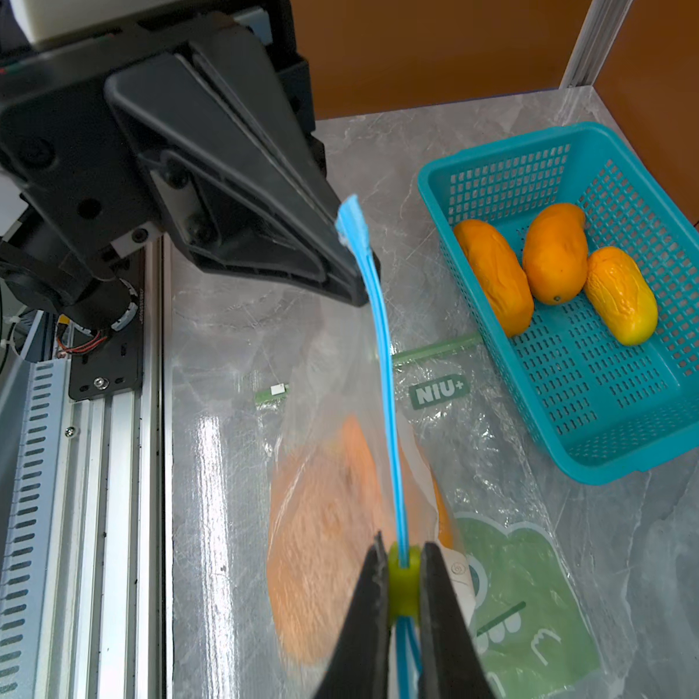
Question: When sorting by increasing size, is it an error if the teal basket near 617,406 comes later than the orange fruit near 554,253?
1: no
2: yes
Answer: 1

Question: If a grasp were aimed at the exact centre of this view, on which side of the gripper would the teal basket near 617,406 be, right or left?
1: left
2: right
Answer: 2

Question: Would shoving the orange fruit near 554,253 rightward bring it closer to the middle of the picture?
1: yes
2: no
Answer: 2

